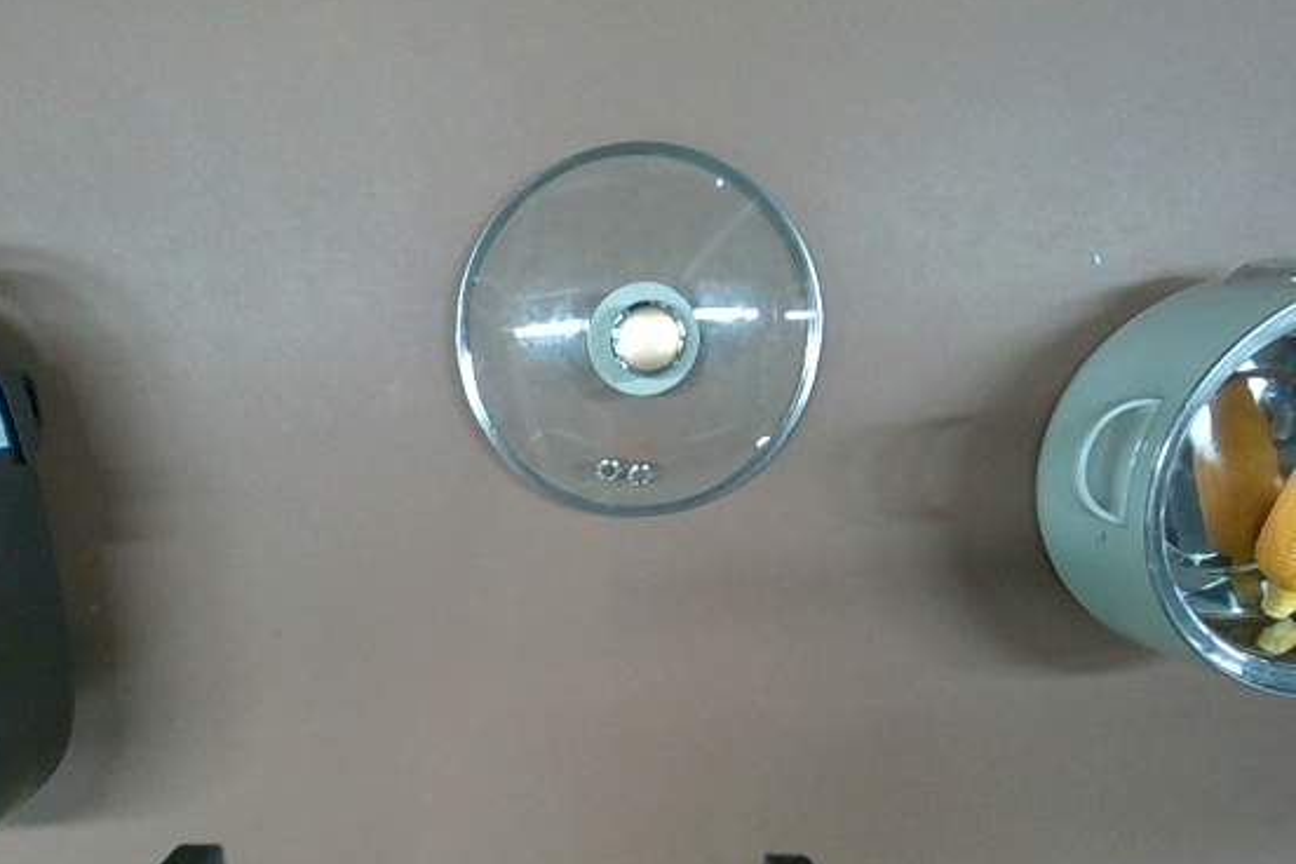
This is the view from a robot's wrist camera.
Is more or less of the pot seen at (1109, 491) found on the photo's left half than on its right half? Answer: Less.
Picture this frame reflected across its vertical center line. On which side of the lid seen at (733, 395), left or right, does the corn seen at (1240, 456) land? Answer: Left.
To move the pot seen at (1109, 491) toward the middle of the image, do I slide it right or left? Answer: Left.
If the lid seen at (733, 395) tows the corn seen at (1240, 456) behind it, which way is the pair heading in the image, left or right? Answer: Left.
